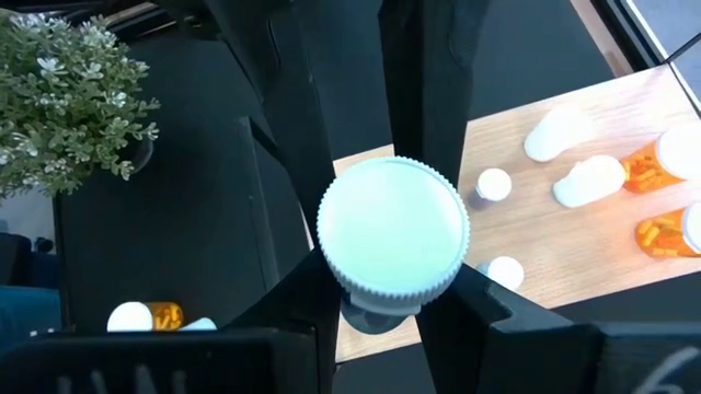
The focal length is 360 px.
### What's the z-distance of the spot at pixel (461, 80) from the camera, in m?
Depth: 0.070 meters.

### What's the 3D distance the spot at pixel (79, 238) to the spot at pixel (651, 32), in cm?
It's about 73.6 centimeters.

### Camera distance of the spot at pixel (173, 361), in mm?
I'd say 34 millimeters.

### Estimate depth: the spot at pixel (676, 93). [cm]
Close to 35.0 centimeters.

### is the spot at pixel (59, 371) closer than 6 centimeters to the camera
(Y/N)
Y

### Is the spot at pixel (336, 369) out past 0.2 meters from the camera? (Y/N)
Y

